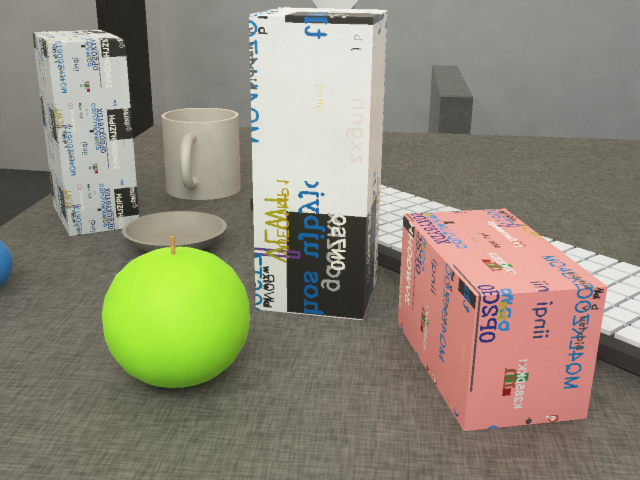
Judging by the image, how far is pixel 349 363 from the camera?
447 millimetres

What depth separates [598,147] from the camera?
97.5cm

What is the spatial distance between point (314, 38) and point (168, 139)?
1.088 feet

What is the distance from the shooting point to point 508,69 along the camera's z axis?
3.338 m

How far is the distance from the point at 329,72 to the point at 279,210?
0.095 m

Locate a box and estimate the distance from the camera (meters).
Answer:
(316, 157), 0.466 meters

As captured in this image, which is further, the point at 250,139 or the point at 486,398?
the point at 250,139

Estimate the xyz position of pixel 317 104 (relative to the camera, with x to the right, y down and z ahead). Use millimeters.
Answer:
(-2, -83, 454)

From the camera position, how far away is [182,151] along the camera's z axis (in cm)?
69.6

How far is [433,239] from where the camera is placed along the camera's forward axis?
42.5 cm

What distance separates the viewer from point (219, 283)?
1.305ft

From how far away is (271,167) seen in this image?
18.68 inches

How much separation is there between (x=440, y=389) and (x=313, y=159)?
0.160 meters

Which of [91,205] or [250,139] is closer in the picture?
[91,205]

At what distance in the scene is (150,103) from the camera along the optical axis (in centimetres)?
340.6

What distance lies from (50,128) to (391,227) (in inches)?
12.17

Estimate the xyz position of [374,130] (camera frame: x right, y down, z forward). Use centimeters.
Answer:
(3.5, -7.0, 47.8)

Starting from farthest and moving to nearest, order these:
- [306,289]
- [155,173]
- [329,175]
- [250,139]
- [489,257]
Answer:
[250,139] > [155,173] > [306,289] > [329,175] > [489,257]

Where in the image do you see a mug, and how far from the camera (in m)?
(203, 153), 0.730 m
